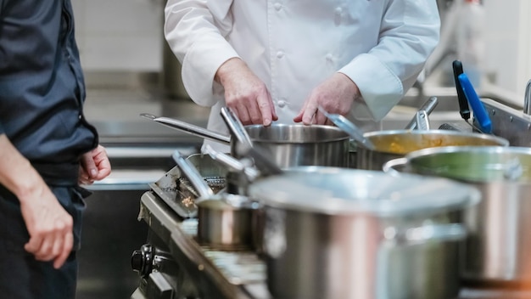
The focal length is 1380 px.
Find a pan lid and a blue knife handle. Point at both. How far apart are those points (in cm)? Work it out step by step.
Pan lid: pixel (361, 192), depth ≈ 207.5 cm
Blue knife handle: pixel (476, 104), depth ≈ 275.2 cm
Offset across the image ≈ 31.4 cm
Depth offset = 275.2 - 207.5 = 67.7 cm
Total distance = √(offset across the image² + depth offset²) = √(31.4² + 67.7²) = 74.6 cm
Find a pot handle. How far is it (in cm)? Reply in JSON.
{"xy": [188, 128], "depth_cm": 268.2}
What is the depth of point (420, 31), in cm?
319.2
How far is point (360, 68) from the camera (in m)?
3.025
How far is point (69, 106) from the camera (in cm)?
270.6
